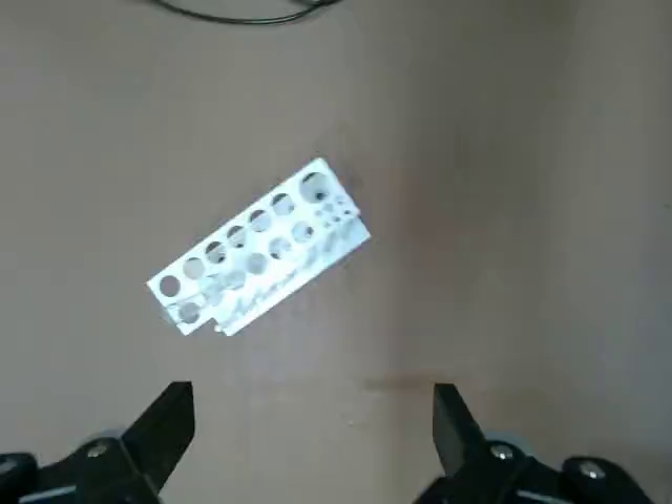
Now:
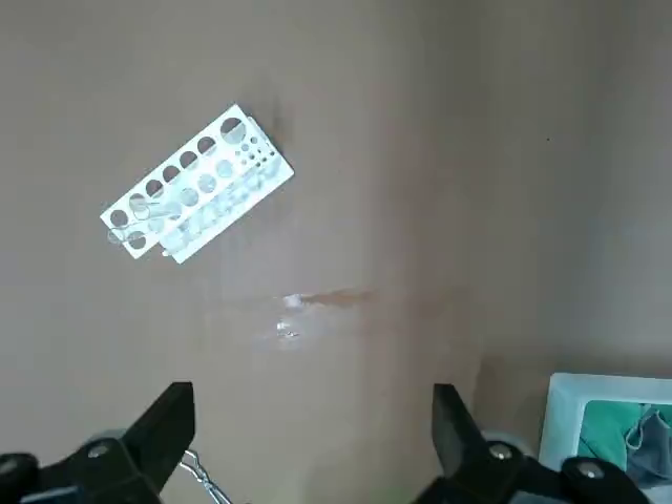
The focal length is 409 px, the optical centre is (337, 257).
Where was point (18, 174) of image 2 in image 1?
[53, 228]
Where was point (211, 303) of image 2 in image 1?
[262, 386]
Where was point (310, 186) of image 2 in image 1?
[387, 252]
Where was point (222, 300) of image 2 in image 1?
[275, 382]
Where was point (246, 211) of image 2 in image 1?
[311, 278]
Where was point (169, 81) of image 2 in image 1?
[233, 130]
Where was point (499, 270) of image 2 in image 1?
[607, 357]
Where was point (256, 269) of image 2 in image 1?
[319, 346]
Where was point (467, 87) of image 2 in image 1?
[572, 146]
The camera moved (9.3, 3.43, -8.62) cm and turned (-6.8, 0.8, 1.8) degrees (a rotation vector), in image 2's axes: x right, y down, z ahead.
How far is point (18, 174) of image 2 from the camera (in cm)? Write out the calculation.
Match in image 1: (53, 228)
Lens distortion: small
With the camera's turn undone = (53, 228) rotated by (6.8, -0.8, -1.8) degrees = (39, 187)
Shift in x = 39 - 18 = 21 px
Pixels from centre = 39 - 337 = -298 px
Depth = (focal length × move right - pixels from centre × move ahead) / shift = (409 × 9.3 - (-298) × (-8.62)) / 21 = (3803.7 - 2568.76) / 21 = 1234.94 / 21 = 58.8 cm
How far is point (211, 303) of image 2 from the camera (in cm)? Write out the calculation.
Match in image 1: (262, 386)
Lens distortion: small
With the camera's turn undone = (262, 386) rotated by (6.8, -0.8, -1.8) degrees = (262, 337)
Shift in x = 262 - 211 = 51 px
Pixels from centre = 262 - 337 = -75 px
Depth = (focal length × move right - pixels from centre × move ahead) / shift = (409 × 9.3 - (-75) × (-8.62)) / 51 = (3803.7 - 646.5) / 51 = 3157.2 / 51 = 61.9 cm
